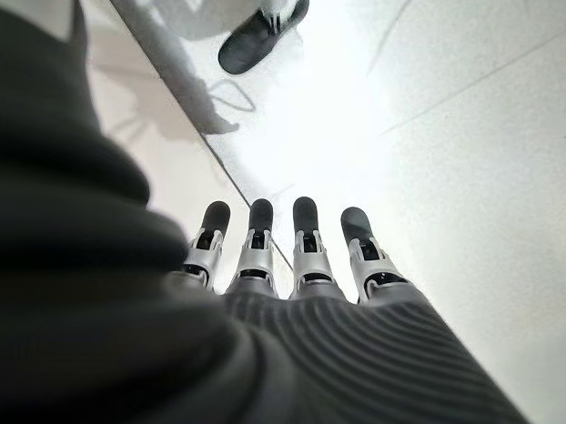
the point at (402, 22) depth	47.5 cm
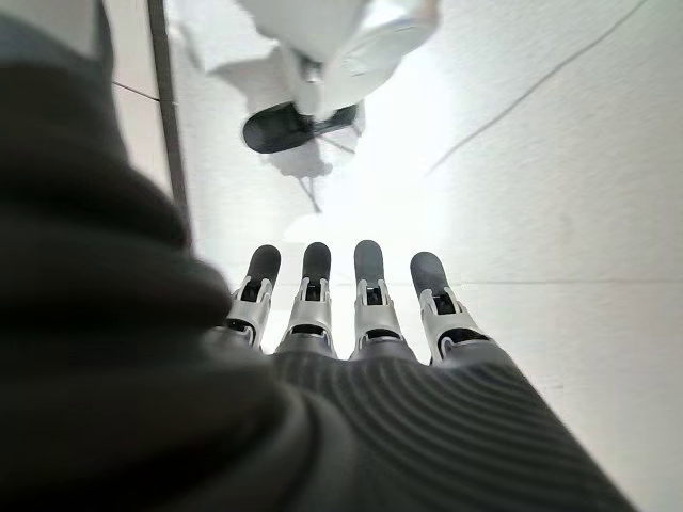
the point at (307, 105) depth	32.0 cm
